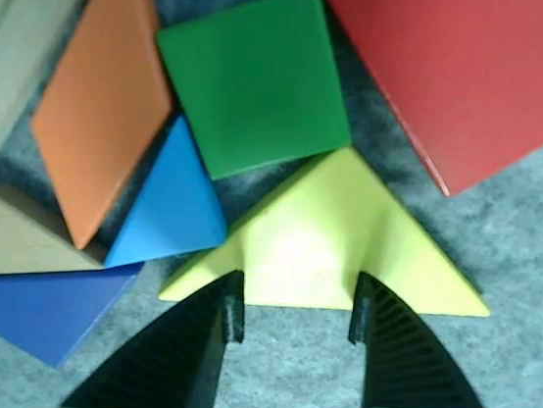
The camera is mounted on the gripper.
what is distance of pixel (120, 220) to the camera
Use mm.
134 millimeters
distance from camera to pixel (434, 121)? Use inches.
3.8 inches
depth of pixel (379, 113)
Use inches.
4.7 inches
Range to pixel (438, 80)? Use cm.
9.3 centimeters
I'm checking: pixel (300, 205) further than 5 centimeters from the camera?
yes
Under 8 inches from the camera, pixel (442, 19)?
yes
